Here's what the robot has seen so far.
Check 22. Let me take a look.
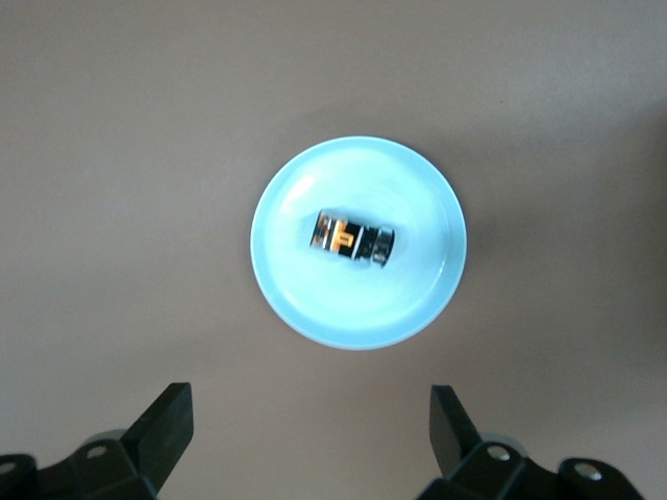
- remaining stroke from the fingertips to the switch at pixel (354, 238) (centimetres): 16.7
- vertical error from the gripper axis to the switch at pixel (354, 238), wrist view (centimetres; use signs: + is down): -6.0
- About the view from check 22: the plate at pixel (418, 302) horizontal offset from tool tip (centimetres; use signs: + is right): 8.4
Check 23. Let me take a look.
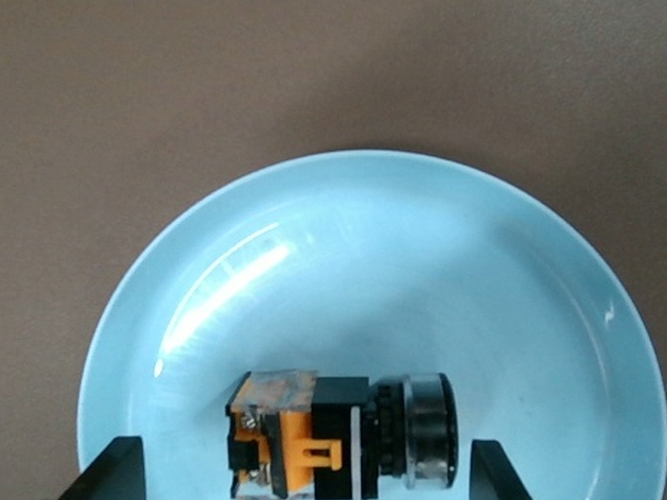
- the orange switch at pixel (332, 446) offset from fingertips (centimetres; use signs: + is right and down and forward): (0.8, -1.1, -0.8)
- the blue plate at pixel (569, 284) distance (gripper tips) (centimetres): 9.8
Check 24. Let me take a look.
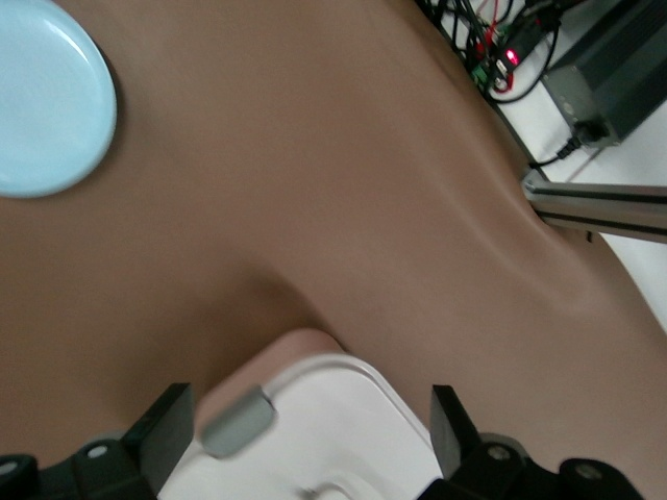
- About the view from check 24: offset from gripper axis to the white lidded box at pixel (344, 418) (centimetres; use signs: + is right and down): (1.7, 9.9)
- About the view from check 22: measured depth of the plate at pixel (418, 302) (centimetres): 36.5
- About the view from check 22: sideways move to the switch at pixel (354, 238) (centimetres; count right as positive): 2.4
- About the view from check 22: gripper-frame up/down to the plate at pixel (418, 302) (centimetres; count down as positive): -0.1
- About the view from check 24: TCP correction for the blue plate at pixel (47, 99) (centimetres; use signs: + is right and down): (-26.8, -19.1)
